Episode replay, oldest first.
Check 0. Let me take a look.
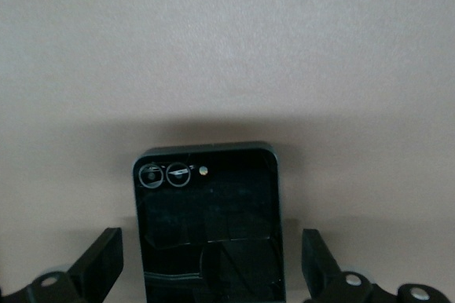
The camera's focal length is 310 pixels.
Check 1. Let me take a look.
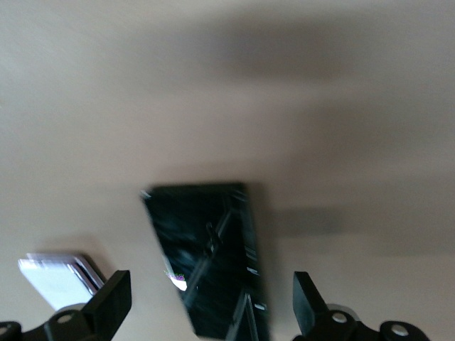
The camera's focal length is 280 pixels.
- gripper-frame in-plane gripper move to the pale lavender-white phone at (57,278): 153 millimeters to the left / 46 millimeters down
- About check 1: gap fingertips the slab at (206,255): 39 millimeters
